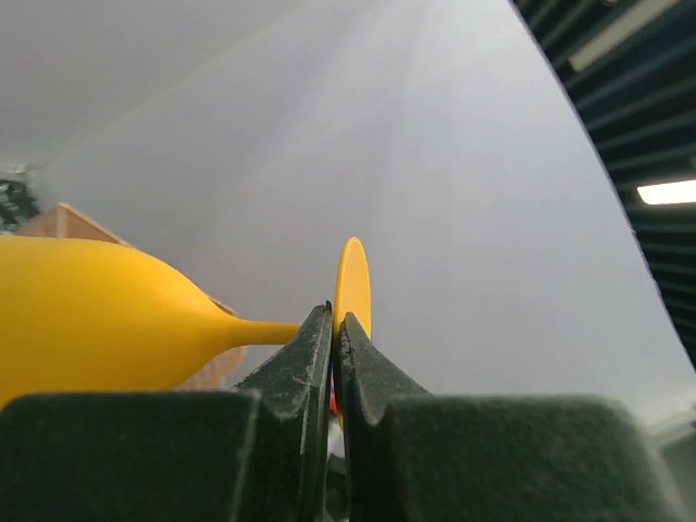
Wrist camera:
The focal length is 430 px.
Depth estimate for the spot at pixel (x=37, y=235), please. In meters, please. Depth: 0.422 meters.
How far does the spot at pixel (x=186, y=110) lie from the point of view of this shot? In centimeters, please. The camera is 84.5 centimeters from the spot at pixel (x=186, y=110).
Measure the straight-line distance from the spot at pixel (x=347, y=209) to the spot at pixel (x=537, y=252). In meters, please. roughly 0.356 meters
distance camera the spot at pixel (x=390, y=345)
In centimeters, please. Roughly 81.9 centimeters.
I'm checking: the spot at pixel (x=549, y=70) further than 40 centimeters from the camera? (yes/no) yes
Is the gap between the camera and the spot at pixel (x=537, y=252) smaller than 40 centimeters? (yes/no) no
